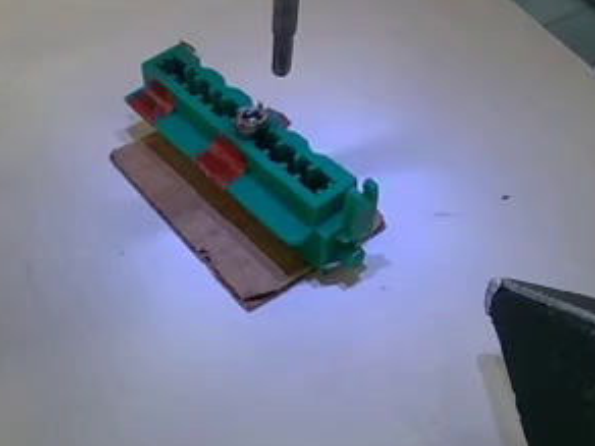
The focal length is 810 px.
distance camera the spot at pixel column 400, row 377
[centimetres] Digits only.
11.0

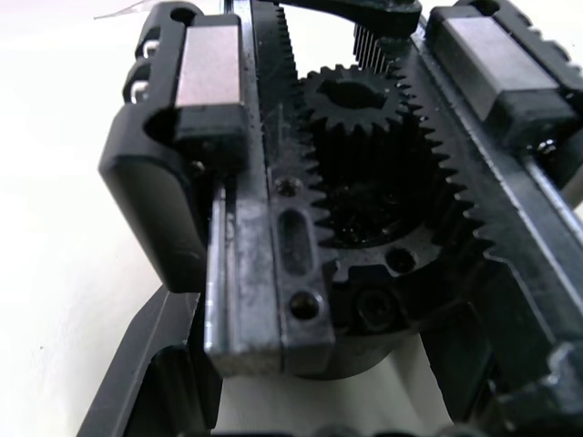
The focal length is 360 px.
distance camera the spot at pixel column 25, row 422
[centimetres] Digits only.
7.9

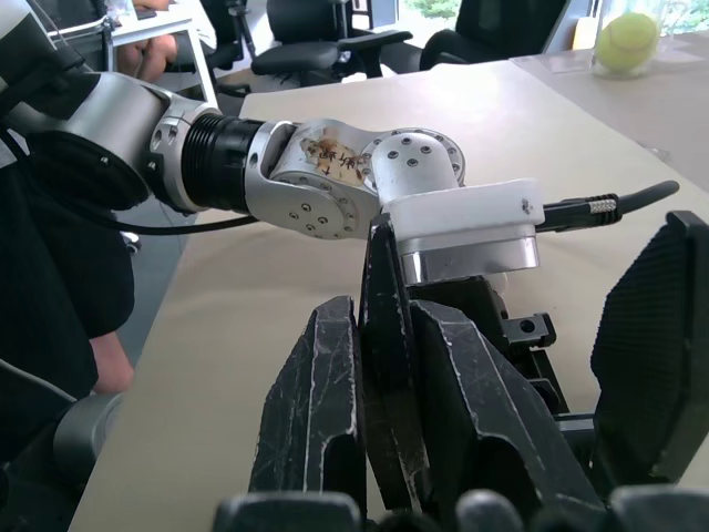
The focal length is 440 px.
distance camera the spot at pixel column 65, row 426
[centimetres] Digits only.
36.1

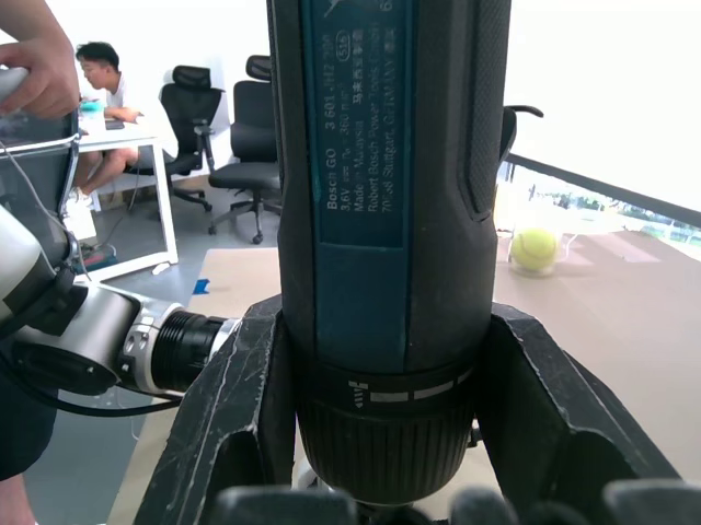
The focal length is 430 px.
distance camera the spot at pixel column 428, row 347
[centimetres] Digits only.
6.9

